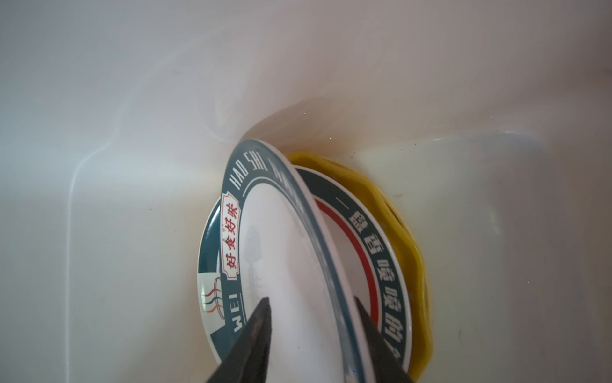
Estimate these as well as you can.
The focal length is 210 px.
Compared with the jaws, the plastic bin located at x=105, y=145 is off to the left.
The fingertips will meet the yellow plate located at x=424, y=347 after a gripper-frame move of 67 mm to the right, 44 mm down and 10 mm forward.
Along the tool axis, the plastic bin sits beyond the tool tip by 57 mm.
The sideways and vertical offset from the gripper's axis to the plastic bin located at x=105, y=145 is 117 mm to the left and 53 mm up.
